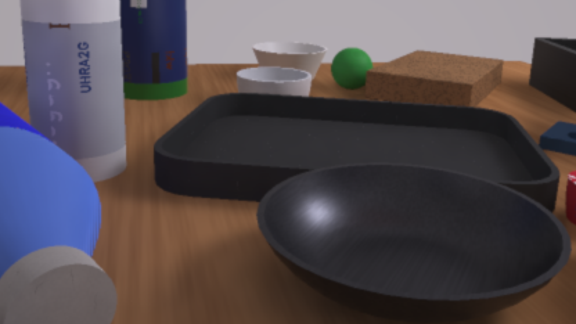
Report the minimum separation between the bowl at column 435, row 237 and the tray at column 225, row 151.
6 millimetres.

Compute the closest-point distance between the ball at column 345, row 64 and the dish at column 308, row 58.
22 millimetres.

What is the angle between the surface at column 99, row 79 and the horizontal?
90 degrees.

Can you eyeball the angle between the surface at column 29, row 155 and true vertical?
57 degrees.

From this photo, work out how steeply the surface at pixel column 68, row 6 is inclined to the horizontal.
90 degrees.

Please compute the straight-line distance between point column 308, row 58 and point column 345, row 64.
52 millimetres.

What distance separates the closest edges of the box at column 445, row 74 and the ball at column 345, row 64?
6 millimetres.

